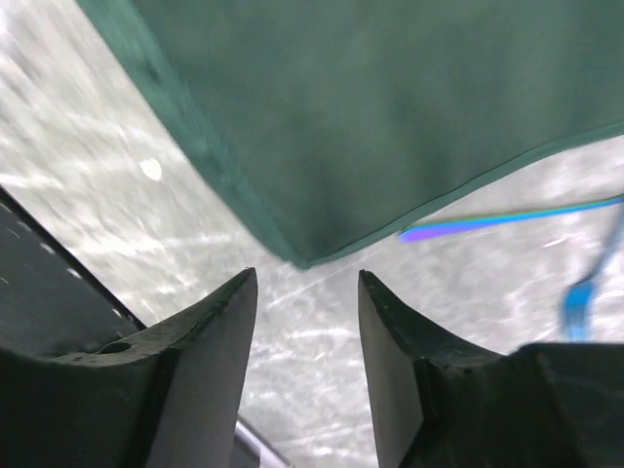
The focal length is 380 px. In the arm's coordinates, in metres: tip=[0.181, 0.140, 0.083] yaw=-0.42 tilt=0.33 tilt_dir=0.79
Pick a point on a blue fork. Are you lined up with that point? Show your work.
Blue fork: at (575, 307)
Going straight down, the gripper lands at: (294, 186)
Gap right in the image ≈ 0.217 m
Gap up in the image ≈ -0.118 m
Image right, in the arm's axes = (cos(yaw), sin(yaw)) = (cos(-0.42), sin(-0.42)) = (0.913, -0.408)
Image up, in the arm's axes = (-sin(yaw), cos(yaw)) = (0.408, 0.913)
Move = gap right × image right + gap up × image up = 0.217 × (0.913, -0.408) + (-0.118) × (0.408, 0.913) = (0.150, -0.196) m
Target = tip + move = (0.181, 0.140) + (0.150, -0.196) = (0.331, -0.056) m
Distance to move = √(0.150² + (-0.196)²) = 0.247 m
Lined up (within 0.02 m)? 0.247 ≥ 0.02, so no
